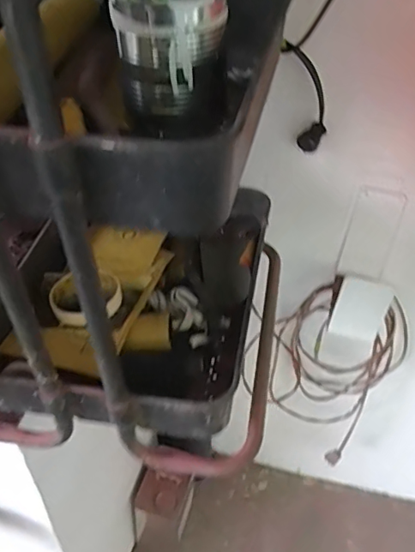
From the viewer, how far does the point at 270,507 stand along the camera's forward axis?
1.453 meters

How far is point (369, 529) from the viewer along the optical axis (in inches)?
55.88

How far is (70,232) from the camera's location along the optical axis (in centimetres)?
36.7

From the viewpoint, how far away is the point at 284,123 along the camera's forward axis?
0.857 meters

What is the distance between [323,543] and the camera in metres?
1.386

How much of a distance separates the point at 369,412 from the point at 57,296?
925 millimetres

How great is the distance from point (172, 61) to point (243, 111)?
0.122 meters

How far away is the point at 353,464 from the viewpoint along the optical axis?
1.431m

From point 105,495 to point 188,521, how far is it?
1.439ft

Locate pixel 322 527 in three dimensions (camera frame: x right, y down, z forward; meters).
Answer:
(0.311, 0.679, 1.411)

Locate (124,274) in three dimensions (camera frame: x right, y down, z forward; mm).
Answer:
(-113, -2, 721)

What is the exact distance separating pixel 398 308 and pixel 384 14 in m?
0.543

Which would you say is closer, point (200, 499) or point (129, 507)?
point (129, 507)

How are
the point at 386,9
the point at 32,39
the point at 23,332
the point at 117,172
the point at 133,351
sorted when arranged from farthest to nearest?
1. the point at 386,9
2. the point at 133,351
3. the point at 23,332
4. the point at 117,172
5. the point at 32,39

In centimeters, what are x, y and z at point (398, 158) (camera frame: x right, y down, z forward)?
(32.0, -19.8, 87.6)

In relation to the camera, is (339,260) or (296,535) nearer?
(339,260)

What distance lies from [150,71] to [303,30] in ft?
1.223

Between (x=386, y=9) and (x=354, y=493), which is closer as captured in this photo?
(x=386, y=9)

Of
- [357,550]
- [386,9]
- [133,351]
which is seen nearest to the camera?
[133,351]

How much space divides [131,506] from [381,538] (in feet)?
2.256

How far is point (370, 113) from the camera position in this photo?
0.824 metres

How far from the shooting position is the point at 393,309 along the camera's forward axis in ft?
3.326

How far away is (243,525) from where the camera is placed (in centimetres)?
142.5
